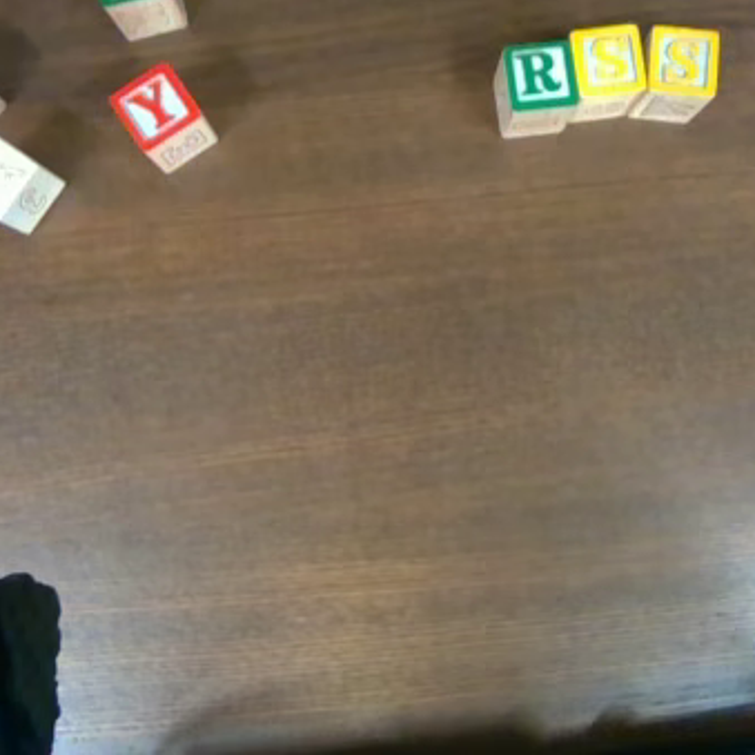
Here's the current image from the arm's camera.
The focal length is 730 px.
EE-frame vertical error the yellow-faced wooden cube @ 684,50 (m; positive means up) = 0.054
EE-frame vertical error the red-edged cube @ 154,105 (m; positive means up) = 0.033
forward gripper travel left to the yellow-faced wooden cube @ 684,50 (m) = 0.272
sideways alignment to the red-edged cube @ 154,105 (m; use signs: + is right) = -0.112
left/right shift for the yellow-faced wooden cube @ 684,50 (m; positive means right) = 0.118
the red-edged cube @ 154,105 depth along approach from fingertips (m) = 0.252
